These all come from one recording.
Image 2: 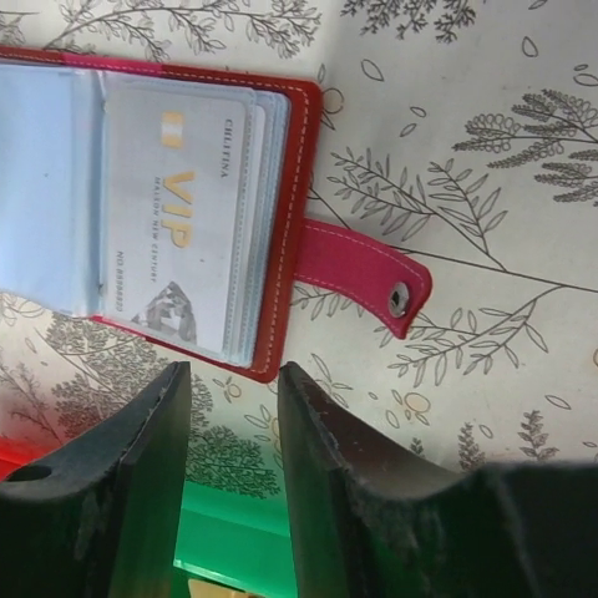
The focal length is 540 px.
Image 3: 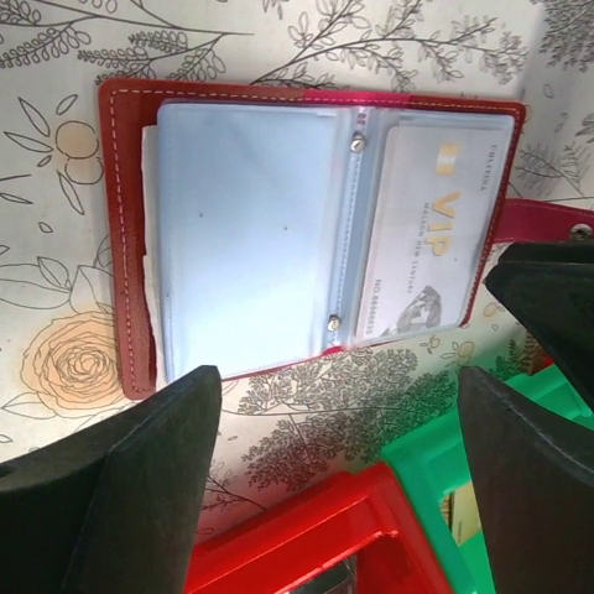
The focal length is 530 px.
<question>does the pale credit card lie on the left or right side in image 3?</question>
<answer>Right.</answer>
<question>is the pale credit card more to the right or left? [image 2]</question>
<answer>Left.</answer>
